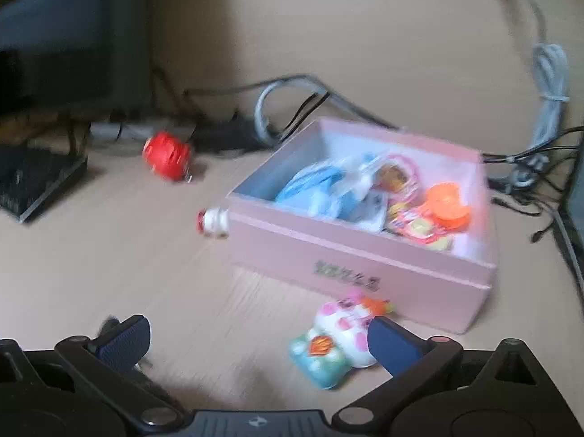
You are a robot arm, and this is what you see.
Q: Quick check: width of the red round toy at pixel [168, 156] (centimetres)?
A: 5.2 cm.
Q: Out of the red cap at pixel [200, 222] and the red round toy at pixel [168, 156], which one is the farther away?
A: The red round toy.
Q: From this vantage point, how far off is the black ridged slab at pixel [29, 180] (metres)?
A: 0.374 m.
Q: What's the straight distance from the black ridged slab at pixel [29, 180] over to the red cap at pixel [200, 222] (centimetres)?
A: 27.8 cm.
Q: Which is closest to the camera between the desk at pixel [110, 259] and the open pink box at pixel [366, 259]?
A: The open pink box.
